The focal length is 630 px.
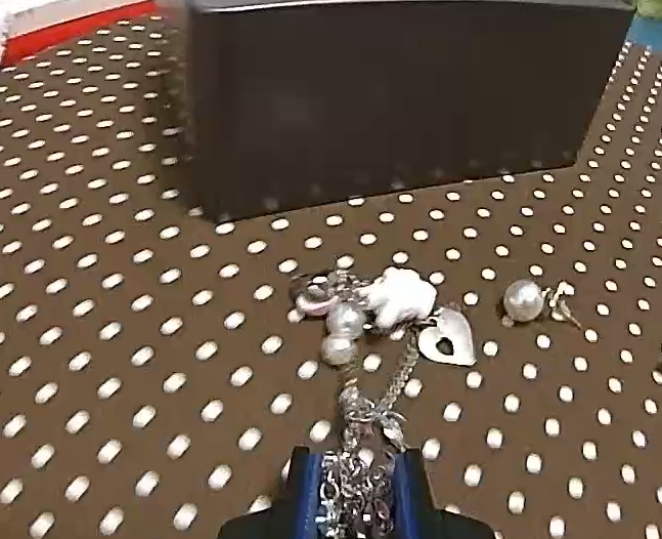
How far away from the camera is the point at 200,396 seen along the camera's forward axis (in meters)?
0.146

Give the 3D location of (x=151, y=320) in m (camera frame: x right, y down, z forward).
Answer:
(-0.047, 0.013, 0.160)

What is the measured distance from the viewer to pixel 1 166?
0.197 m

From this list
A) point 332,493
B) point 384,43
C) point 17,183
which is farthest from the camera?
point 17,183

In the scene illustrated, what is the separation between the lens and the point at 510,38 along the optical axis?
170 millimetres

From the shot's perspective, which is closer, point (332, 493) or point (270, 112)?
point (332, 493)

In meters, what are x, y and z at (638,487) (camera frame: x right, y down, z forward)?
(0.077, 0.054, 0.138)

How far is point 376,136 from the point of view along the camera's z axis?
0.600ft

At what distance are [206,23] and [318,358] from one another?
8.7 centimetres

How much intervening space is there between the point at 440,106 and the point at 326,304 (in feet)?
0.227

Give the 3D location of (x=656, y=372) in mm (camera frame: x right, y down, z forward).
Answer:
(94, 29, 163)

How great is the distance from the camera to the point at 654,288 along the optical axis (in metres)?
0.186

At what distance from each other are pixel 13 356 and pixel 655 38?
4.063 ft

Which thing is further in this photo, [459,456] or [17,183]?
[17,183]

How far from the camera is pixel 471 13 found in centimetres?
16.0

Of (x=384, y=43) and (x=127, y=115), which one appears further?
(x=127, y=115)

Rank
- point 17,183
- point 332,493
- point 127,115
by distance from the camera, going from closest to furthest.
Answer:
1. point 332,493
2. point 17,183
3. point 127,115

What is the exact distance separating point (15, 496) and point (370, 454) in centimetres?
8.3

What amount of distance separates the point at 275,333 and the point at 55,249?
7.2 cm

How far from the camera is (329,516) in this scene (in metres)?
0.126

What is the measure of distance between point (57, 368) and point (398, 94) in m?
0.118

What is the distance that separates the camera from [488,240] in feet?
0.630

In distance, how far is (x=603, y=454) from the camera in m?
0.144
